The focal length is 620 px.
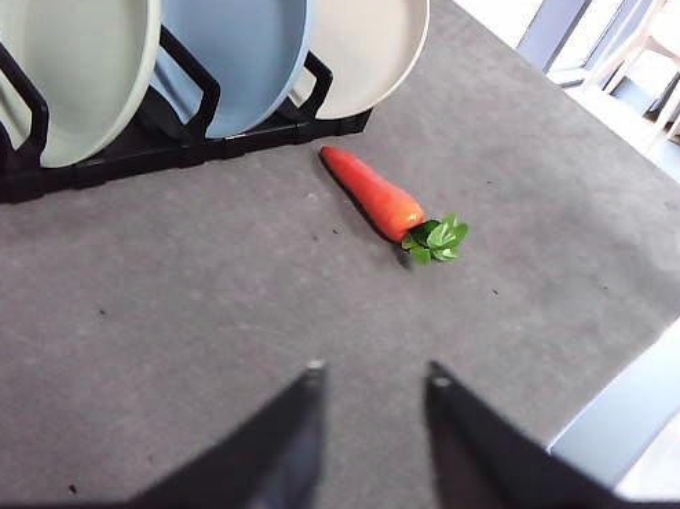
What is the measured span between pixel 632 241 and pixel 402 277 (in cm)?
35.6

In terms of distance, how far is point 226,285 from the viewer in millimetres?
479

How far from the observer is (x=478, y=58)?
970 millimetres

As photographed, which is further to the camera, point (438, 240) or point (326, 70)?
point (326, 70)

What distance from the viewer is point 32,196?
0.48 metres

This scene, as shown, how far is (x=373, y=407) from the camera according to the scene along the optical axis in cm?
44.9

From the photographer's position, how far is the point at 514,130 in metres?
0.84

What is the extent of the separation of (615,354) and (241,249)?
0.37 metres

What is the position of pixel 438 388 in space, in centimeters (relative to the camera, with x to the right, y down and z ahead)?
(1.9, 2.6, 12.1)

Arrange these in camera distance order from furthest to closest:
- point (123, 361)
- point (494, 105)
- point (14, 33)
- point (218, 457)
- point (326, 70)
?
1. point (494, 105)
2. point (326, 70)
3. point (14, 33)
4. point (123, 361)
5. point (218, 457)

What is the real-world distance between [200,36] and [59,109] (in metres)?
0.16

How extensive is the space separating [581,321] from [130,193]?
1.413ft

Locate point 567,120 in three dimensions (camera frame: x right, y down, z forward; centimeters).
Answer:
(34.4, -20.3, 92.9)

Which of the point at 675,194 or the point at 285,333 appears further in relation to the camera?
the point at 675,194

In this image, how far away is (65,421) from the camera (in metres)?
0.37

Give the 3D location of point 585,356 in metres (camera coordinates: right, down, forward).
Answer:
(0.228, 0.095, 0.569)

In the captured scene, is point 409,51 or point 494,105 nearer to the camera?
point 409,51

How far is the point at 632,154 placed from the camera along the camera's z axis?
0.93 meters

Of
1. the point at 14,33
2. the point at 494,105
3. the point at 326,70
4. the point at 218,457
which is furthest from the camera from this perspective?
the point at 494,105

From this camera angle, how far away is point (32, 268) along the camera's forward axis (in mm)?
436

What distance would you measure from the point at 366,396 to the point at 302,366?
0.05m

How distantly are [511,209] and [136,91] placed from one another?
436 millimetres

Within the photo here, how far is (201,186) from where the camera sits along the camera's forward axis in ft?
1.81
